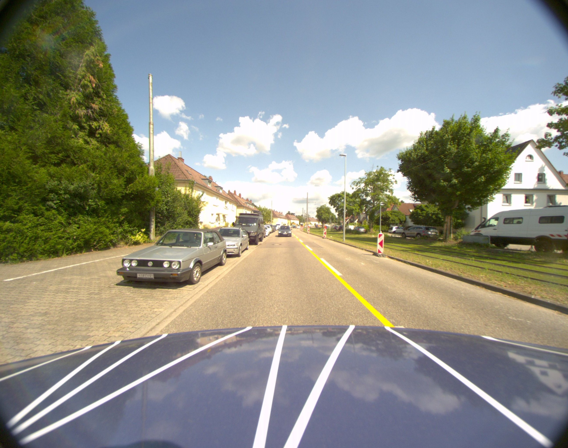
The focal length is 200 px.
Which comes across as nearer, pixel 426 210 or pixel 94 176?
pixel 94 176

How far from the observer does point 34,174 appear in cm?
686

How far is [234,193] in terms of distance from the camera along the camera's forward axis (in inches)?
2353

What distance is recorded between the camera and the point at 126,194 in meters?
9.97

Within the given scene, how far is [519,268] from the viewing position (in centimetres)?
809

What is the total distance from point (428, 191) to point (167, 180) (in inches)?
886

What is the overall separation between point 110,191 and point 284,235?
60.3 ft

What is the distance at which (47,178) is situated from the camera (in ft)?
24.0

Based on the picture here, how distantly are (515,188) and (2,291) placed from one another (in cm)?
4239

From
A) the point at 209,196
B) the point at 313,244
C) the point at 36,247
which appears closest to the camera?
the point at 36,247

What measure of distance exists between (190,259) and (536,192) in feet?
134

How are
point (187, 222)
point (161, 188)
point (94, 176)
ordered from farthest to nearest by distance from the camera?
point (187, 222), point (161, 188), point (94, 176)

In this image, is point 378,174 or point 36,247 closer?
point 36,247

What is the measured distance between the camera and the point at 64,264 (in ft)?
23.1

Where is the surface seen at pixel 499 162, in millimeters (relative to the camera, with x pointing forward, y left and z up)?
(14258, -15360, 4542)

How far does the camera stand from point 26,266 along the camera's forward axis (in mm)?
6567

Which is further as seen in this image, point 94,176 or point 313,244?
point 313,244

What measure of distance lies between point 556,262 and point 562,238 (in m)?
2.51

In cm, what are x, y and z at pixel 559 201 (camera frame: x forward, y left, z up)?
(2585, -3558, 317)

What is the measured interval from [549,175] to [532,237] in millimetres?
24780

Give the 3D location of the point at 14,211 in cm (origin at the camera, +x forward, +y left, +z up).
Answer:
(647, 877, 46)

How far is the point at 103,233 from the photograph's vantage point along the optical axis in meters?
9.15

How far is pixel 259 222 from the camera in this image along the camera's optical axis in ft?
54.0
